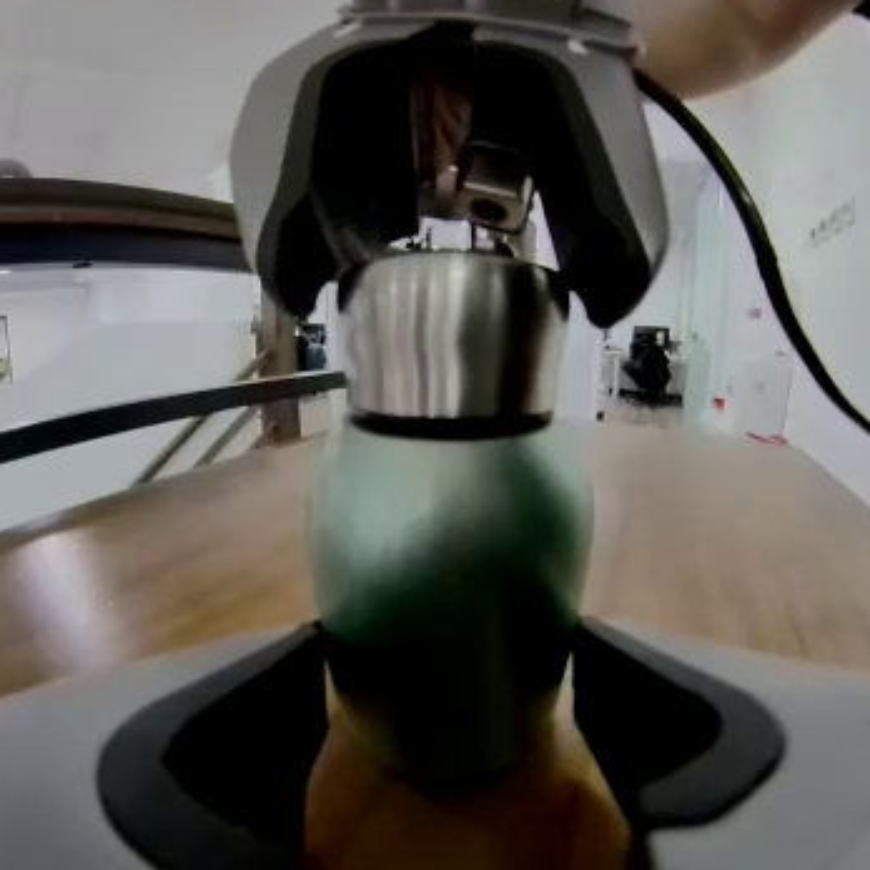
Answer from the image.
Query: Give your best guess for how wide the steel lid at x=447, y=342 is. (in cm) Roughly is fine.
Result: 5 centimeters
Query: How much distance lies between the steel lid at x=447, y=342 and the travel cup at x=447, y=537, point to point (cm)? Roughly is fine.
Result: 4 centimeters
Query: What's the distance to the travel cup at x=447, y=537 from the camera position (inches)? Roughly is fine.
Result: 3 inches
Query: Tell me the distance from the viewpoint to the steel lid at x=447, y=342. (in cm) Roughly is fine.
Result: 7 centimeters
